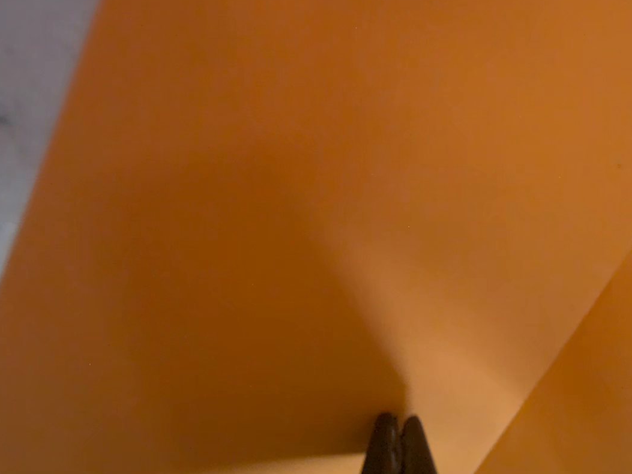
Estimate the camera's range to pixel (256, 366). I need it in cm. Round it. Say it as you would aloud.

Eight centimetres

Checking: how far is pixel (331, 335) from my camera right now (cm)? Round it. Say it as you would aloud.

Eight centimetres

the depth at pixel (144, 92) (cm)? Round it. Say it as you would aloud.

Six centimetres

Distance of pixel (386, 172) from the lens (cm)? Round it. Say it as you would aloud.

Seven centimetres

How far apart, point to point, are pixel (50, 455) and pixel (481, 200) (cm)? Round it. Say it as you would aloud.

Nine centimetres

